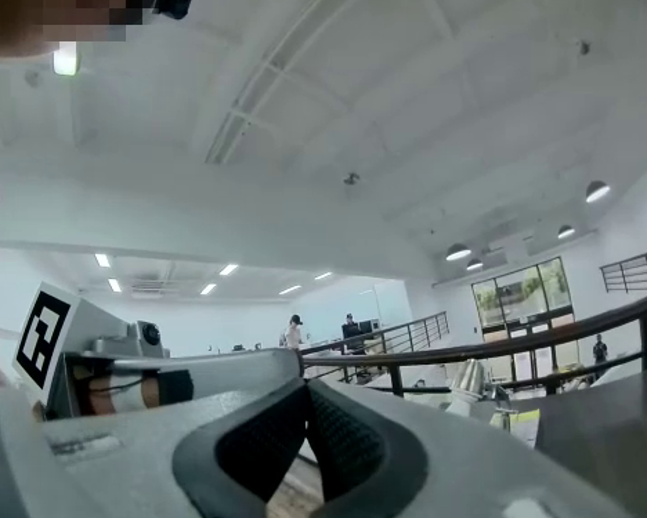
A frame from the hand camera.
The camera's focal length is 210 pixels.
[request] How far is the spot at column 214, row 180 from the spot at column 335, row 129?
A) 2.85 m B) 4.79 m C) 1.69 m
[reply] C
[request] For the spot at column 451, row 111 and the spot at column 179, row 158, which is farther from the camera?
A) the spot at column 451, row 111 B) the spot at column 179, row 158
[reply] A
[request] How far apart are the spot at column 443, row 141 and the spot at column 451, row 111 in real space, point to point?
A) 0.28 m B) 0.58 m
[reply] B
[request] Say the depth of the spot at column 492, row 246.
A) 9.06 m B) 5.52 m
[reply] B
